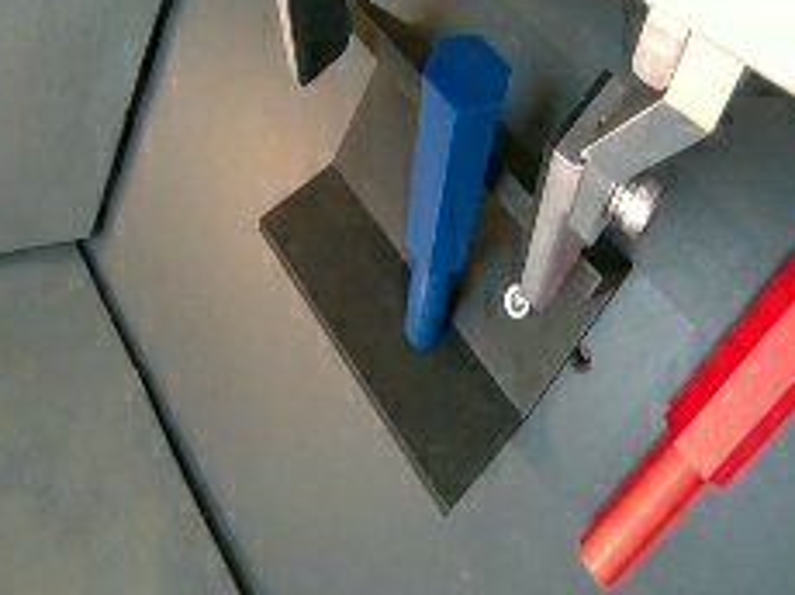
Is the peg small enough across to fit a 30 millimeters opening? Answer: Yep.
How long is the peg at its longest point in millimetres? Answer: Roughly 98 millimeters at its longest.
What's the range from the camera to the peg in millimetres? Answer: It's about 146 millimeters away.
